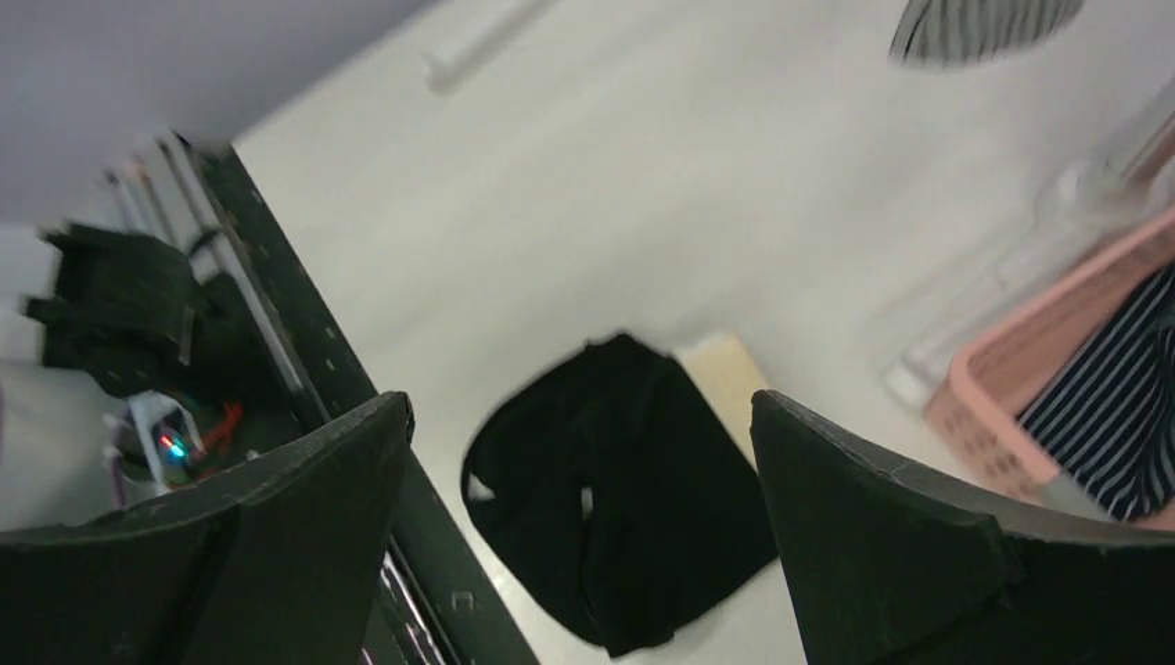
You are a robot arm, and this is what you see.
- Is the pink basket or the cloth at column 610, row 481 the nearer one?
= pink basket
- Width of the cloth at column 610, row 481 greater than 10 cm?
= yes
